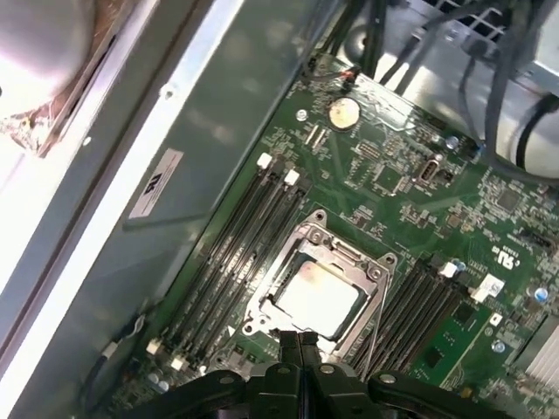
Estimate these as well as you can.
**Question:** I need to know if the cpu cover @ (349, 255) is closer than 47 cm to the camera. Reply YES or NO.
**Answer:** YES.

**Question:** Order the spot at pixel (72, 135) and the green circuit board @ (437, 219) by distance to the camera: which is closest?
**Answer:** The green circuit board @ (437, 219).

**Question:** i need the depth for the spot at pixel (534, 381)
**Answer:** 22.8 cm.

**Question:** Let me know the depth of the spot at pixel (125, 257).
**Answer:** 14.7 cm.

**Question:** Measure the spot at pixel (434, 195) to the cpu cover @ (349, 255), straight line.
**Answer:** 6.9 cm.

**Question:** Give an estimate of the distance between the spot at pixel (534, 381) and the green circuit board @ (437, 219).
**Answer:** 12.5 cm.

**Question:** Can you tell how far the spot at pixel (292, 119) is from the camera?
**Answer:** 23.5 cm.

